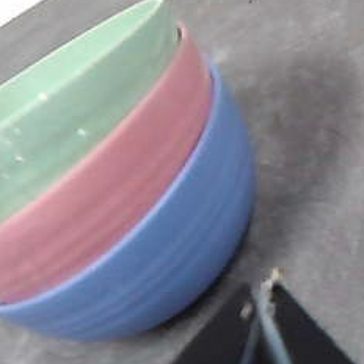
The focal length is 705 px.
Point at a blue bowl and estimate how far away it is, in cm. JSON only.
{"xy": [146, 262], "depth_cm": 26.2}
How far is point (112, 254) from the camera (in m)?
0.252
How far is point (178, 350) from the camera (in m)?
0.309
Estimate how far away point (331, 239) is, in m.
0.302
